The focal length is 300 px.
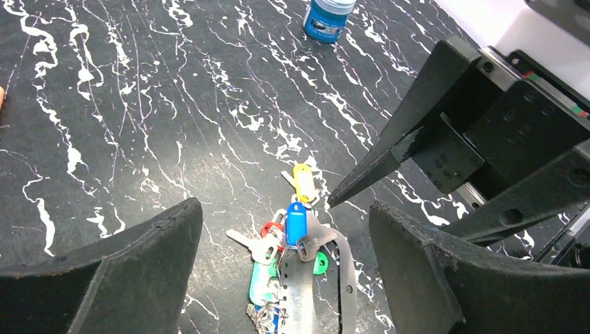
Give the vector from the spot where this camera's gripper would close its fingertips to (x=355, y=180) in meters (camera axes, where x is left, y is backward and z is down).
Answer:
(-0.045, -0.047, -0.011)

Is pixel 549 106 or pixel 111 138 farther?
pixel 111 138

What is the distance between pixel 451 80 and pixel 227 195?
0.234 metres

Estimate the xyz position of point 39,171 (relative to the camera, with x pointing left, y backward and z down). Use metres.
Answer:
(0.237, -0.281, 0.002)

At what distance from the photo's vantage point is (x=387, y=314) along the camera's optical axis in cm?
30.3

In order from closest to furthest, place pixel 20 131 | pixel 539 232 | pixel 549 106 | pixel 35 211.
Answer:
1. pixel 549 106
2. pixel 35 211
3. pixel 20 131
4. pixel 539 232

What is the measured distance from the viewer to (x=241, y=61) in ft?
1.357

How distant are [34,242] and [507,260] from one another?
0.329m

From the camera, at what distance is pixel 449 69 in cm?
15.7

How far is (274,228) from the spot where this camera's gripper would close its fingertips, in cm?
16.9

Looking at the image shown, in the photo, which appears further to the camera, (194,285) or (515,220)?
(194,285)

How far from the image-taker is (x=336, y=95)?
1.415ft

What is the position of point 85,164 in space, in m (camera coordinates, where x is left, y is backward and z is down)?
(0.202, -0.295, -0.005)

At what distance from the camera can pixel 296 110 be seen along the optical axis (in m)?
0.398

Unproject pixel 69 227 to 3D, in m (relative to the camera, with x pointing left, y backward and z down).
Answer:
(0.197, -0.266, 0.051)

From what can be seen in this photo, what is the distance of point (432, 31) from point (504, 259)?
0.626 metres

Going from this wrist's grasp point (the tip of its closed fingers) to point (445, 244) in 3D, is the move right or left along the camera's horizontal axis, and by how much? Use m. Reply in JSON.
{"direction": "right", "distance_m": 0.048}

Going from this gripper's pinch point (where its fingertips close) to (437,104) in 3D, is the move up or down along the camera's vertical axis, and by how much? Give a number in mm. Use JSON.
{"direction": "up", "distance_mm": 54}

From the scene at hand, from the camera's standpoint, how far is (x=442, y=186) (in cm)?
21.6

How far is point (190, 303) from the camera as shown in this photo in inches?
10.37

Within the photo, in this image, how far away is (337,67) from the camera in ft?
1.510

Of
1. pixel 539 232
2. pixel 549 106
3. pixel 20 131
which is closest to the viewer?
pixel 549 106

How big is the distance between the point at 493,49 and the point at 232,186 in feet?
0.827

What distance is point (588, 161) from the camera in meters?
0.123

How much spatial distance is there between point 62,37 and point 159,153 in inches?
7.79

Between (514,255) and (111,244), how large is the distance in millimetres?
459

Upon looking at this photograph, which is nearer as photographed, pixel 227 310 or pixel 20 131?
pixel 227 310
